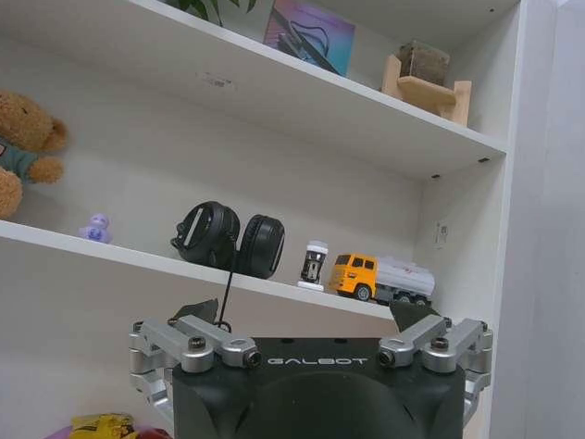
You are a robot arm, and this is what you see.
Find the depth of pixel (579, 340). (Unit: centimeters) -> 88.9 centimeters.
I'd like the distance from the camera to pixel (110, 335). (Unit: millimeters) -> 636 millimeters.
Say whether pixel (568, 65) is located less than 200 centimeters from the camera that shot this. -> Yes.
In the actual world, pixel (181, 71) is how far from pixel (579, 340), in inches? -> 42.8 inches.
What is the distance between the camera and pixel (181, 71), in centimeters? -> 63.3 centimeters.
